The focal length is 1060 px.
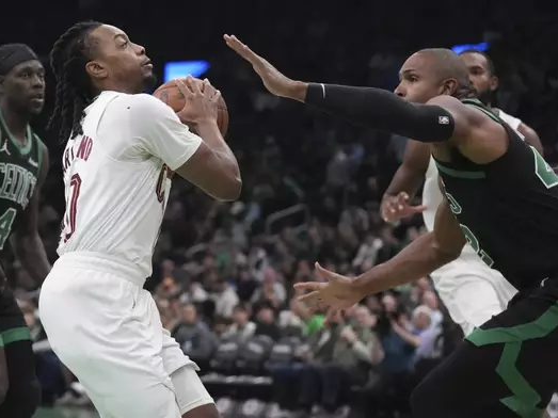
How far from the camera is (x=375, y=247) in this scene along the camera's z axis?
502 inches

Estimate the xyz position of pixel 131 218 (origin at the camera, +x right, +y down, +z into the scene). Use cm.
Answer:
(-49, 3, 355)

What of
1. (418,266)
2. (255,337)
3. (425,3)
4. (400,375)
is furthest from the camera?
(425,3)

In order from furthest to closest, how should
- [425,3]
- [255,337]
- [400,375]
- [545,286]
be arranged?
[425,3], [255,337], [400,375], [545,286]

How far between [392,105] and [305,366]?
6.82m

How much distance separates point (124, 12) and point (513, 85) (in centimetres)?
834

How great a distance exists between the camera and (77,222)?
11.8ft

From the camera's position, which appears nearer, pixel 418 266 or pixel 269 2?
pixel 418 266

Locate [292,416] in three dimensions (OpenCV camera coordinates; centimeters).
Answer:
(13, 196, 1005)

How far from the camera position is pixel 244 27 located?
750 inches

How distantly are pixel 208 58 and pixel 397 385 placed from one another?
37.0ft

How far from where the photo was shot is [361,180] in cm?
1541

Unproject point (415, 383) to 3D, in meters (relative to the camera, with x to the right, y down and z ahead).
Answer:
(1.14, 1.45, 8.89)

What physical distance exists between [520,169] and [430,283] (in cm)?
733

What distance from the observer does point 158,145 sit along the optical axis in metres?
3.55

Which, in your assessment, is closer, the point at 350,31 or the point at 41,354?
the point at 41,354

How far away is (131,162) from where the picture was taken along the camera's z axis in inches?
141

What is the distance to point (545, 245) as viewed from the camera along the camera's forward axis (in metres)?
3.77

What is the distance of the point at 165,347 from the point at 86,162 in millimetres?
691

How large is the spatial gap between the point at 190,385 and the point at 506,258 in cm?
121

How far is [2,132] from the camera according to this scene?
16.7 ft

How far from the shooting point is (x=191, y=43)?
19374 mm
